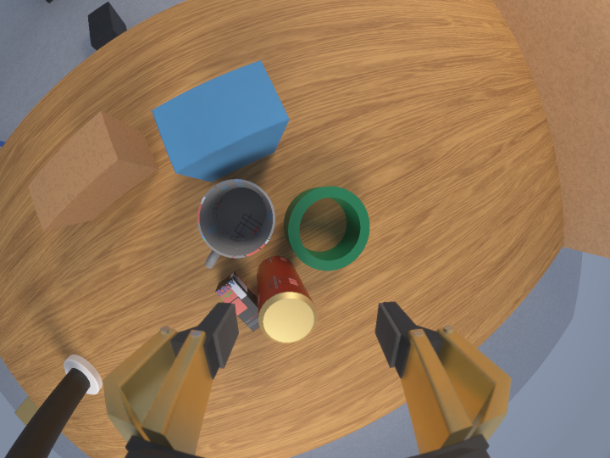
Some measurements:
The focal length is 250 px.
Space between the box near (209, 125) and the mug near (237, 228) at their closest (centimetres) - 1.5 cm
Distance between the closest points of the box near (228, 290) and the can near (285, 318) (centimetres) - 1.6 cm
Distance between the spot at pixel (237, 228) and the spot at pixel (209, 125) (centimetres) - 17.3 cm
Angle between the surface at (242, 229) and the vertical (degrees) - 90 deg
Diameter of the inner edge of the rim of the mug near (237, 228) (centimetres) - 7.0 cm
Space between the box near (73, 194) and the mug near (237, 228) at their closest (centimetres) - 9.3 cm
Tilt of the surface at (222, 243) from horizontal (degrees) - 88 deg
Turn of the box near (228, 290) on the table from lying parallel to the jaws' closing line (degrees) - 54 deg
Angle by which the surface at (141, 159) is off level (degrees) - 90 deg
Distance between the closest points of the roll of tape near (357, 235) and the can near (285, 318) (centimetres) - 1.4 cm
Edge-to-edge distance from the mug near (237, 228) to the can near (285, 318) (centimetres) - 3.2 cm
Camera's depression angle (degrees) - 76 deg
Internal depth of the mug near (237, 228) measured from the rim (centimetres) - 8.7 cm
